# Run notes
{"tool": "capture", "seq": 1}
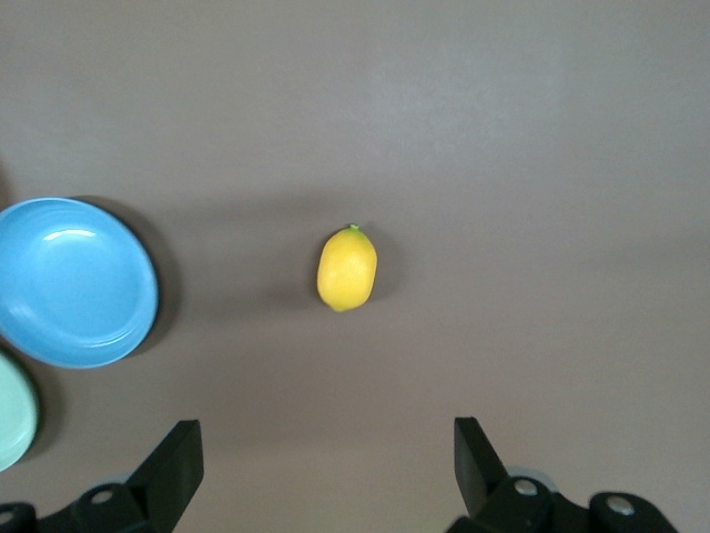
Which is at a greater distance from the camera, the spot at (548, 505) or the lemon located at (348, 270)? The more distant is the lemon located at (348, 270).
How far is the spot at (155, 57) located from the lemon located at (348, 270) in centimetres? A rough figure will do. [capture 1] They're about 30cm apart.
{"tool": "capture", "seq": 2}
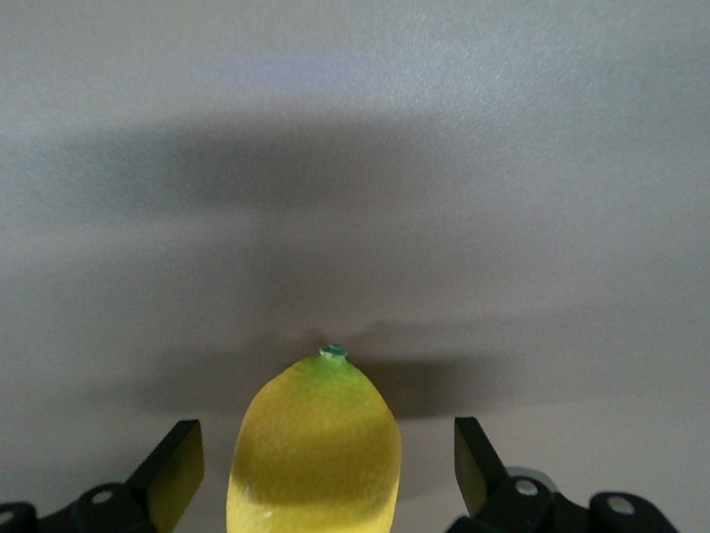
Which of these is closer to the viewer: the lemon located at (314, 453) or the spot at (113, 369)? Closer: the lemon located at (314, 453)
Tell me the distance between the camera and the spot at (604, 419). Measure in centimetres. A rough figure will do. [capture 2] Roughly 19cm from the viewpoint.
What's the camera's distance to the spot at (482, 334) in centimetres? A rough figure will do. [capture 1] About 51cm.
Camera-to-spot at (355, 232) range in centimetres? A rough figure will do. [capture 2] Depth: 16cm.
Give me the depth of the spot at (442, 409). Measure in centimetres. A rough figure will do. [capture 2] About 19cm from the camera.
